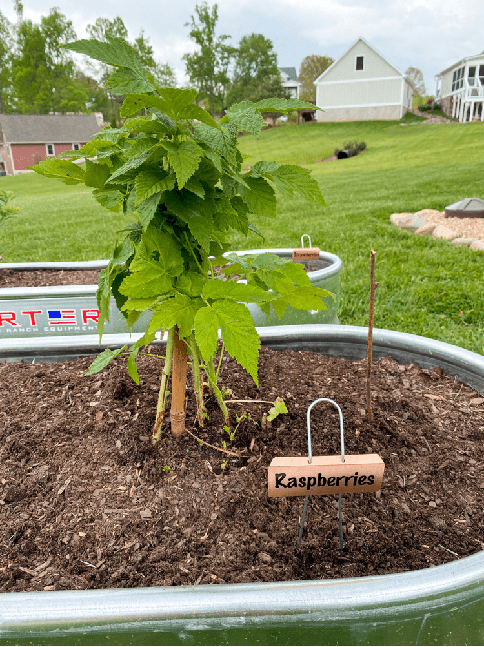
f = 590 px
point-to-point distance the wooden garden marker seen at column 324, row 472–the raspberry plant seen at column 186, row 226 ... 18.5 inches
width of the wooden garden marker seen at column 324, row 472 in scene ... 7.0 inches
real length of the bare brown stick seen at column 370, row 334 ... 12.0 inches
